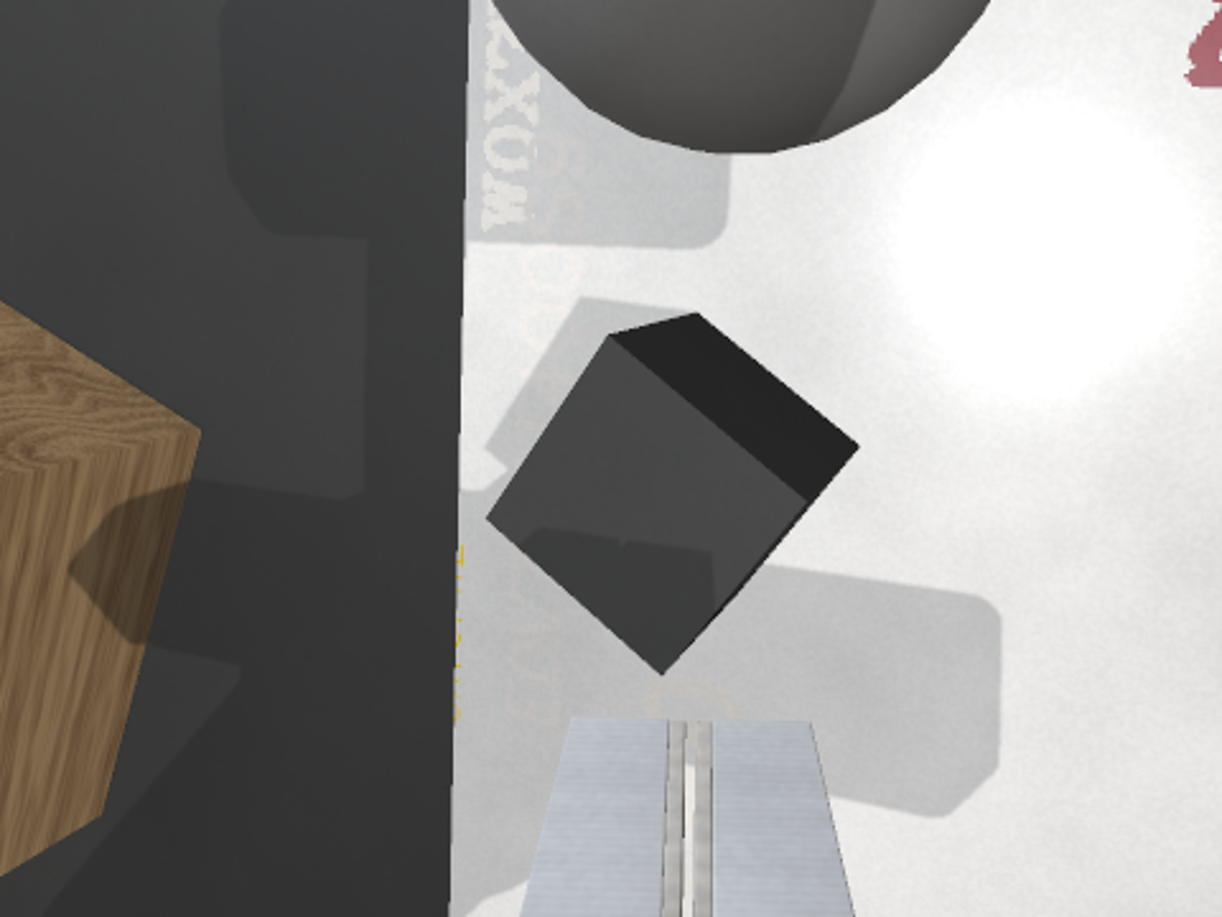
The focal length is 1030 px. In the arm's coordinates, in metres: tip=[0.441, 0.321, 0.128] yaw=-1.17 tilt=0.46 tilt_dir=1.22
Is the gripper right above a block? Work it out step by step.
Block: at (668, 482)
Going straight down, the gripper lands at: (850, 552)
Gap right in the picture ≈ -0.016 m
Gap up in the picture ≈ 0.016 m
Picture right, in the arm's axes = (cos(yaw), sin(yaw)) = (cos(-1.17), sin(-1.17)) = (0.390, -0.921)
Picture up, in the arm's axes = (-sin(yaw), cos(yaw)) = (0.921, 0.390)
Move = gap right × picture right + gap up × picture up = -0.016 × (0.390, -0.921) + 0.016 × (0.921, 0.390) = (0.008, 0.021) m
New position = tip + move = (0.441, 0.321) + (0.008, 0.021) = (0.449, 0.342) m
Length of the move = √(0.008² + 0.021²) = 0.022 m
Lined up (within 0.02 m)? 0.022 ≥ 0.02, so no
